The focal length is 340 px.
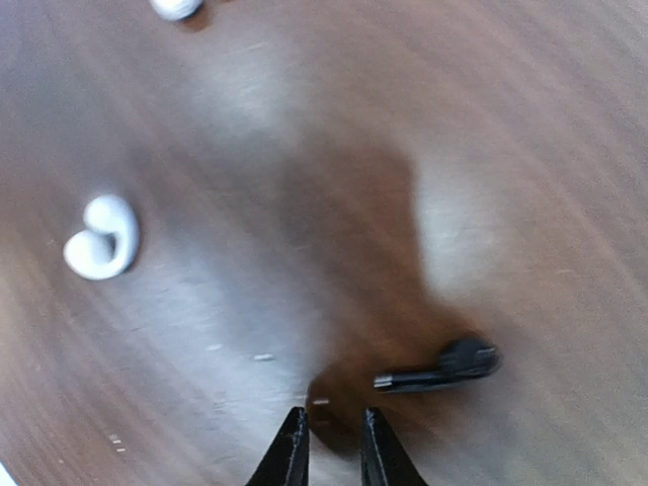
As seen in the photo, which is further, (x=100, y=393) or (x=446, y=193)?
(x=100, y=393)

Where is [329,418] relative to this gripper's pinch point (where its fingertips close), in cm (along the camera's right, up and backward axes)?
(-0.1, 0.1, -0.3)

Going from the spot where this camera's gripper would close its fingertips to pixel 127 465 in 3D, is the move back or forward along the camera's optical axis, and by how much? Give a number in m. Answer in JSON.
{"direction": "forward", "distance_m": 0.020}

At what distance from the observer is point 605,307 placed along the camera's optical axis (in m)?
0.08

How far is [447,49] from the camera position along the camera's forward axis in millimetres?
85

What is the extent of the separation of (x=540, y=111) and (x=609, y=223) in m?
0.04

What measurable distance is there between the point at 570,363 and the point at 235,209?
0.11m

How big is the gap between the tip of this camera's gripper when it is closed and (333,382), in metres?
0.01

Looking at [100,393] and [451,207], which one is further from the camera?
[100,393]

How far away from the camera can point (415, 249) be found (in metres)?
0.09

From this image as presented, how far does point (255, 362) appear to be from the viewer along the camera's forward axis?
0.322 ft

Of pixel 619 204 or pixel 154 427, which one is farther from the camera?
pixel 154 427

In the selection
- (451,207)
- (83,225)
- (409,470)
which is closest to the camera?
(409,470)

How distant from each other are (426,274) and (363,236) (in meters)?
0.02

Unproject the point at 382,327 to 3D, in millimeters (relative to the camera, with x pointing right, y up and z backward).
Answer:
(15, -24, -91)

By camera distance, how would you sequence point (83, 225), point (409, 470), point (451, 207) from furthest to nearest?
point (83, 225) → point (451, 207) → point (409, 470)

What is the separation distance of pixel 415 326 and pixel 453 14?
0.305ft

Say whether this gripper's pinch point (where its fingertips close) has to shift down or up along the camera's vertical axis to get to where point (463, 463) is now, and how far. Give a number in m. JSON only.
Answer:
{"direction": "down", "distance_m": 0.017}

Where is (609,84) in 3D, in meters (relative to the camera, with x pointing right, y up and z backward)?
(0.089, 0.050, -0.076)

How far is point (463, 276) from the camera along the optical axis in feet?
0.29

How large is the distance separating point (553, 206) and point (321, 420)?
9.3cm

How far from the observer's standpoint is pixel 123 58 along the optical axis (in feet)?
0.34

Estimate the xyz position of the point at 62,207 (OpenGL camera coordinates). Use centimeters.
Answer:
(-10.8, 1.4, -11.0)

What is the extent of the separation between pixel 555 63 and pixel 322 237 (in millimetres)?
90

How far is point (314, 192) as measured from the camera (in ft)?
0.30

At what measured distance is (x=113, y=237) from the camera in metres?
0.10

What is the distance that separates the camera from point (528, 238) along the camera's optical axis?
8.4cm
